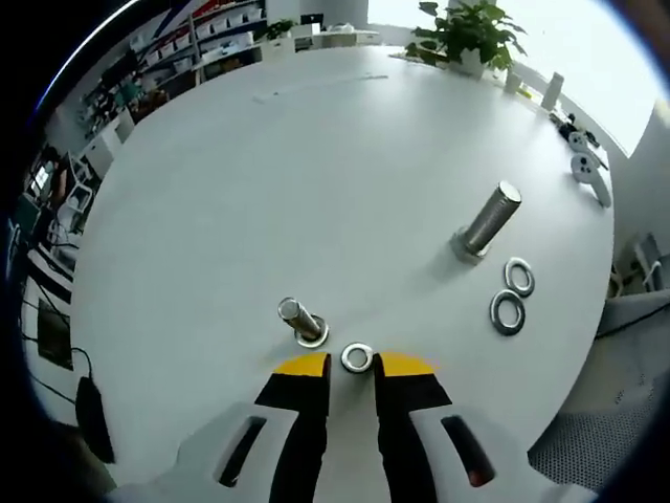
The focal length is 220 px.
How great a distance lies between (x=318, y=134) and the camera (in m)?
0.235

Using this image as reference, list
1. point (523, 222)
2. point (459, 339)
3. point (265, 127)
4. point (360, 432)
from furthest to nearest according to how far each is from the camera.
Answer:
point (265, 127), point (523, 222), point (459, 339), point (360, 432)

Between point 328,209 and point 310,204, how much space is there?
16 mm

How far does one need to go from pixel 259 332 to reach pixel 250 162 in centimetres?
18.0

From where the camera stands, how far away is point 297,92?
31.9 cm

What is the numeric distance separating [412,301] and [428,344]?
31mm

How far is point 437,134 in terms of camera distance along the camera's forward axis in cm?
24.3

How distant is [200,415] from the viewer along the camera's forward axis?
9.6 centimetres

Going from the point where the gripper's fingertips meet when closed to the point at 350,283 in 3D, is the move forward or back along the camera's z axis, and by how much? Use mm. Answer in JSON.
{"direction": "forward", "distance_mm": 22}

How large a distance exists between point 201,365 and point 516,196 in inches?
9.12

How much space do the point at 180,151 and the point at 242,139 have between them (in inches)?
5.00

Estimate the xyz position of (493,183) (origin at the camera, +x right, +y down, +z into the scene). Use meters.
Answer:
(0.162, -0.080, 0.201)

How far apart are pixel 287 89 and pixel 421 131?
28.7cm

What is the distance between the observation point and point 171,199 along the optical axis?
19.2 cm

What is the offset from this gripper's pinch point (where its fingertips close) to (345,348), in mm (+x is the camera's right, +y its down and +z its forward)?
(1, 6, 1)

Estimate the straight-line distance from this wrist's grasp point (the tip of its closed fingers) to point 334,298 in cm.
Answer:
3.0

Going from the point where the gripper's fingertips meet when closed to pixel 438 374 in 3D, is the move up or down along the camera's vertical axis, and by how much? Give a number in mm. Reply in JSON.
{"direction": "down", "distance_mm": 24}

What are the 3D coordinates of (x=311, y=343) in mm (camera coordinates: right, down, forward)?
(-22, 51, 121)

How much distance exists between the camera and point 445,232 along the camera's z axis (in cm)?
16.7

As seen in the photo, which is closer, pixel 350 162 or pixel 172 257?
pixel 172 257

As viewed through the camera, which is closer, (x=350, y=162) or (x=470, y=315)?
(x=470, y=315)

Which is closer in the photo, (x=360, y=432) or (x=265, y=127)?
(x=360, y=432)

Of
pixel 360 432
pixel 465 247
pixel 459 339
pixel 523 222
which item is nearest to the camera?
pixel 360 432

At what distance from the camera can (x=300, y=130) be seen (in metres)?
0.241

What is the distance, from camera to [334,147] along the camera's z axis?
22.1 centimetres

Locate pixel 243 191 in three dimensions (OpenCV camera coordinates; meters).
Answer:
(-0.102, -0.062, 0.190)

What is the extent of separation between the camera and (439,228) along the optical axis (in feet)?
0.553
